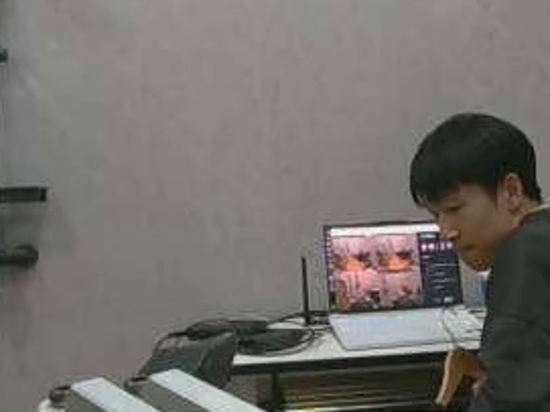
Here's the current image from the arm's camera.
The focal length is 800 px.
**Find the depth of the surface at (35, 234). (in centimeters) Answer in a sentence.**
Its depth is about 223 centimetres.

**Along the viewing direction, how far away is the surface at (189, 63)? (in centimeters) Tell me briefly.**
Estimated at 221 centimetres.

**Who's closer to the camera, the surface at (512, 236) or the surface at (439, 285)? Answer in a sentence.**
The surface at (512, 236) is the nearer one.

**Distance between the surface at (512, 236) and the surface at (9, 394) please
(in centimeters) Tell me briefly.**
Approximately 153 centimetres.

